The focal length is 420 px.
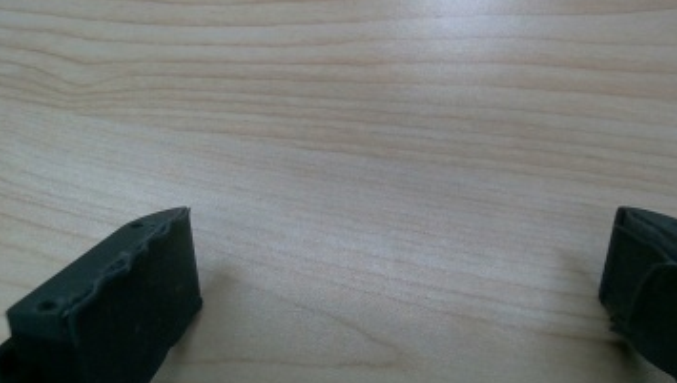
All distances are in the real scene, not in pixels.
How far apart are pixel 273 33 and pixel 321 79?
28 millimetres

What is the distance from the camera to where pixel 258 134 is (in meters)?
0.14

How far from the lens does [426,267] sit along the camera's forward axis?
11.7 cm

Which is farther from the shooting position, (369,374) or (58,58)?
(58,58)

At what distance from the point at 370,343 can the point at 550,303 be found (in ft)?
0.17

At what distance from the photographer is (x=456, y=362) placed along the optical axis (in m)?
0.11

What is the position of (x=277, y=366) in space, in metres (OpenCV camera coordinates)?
(-0.016, 0.047, 0.111)

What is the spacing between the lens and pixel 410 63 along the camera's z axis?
14.3cm

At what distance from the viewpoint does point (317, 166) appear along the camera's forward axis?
0.432ft

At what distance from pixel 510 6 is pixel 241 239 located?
126 mm

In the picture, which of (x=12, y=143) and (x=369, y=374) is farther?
(x=12, y=143)

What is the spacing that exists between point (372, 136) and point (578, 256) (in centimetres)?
7.1

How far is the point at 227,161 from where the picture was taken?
0.14m

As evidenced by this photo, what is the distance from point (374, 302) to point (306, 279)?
0.02m

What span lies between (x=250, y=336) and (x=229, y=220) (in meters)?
0.04

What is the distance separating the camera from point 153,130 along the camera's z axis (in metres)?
0.14

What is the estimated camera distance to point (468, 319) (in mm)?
111

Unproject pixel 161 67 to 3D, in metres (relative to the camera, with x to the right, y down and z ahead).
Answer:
(-0.063, -0.044, 0.152)

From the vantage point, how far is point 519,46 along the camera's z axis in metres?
0.14

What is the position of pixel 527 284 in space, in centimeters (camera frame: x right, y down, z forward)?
(5.3, 2.6, 11.2)
